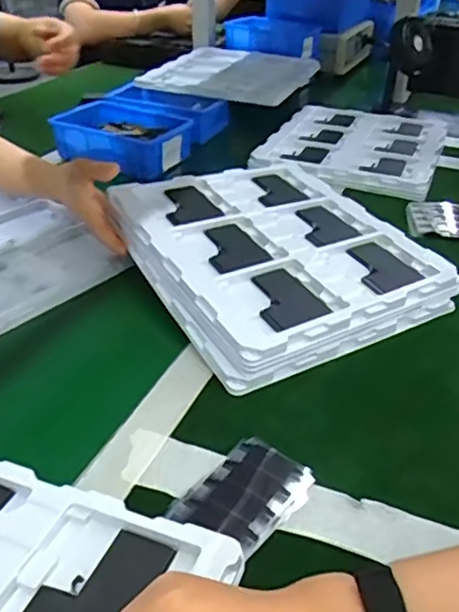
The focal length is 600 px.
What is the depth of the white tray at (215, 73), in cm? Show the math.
Opposite edges: (135, 83), (319, 62)
Real size: about 38.8 cm
Apparent size = sqrt((319 - 135)^2 + (83 - 62)^2) = 185 px
Depth = focal length * real size / apparent size = 600 * 38.8 / 185 = 125.8 cm
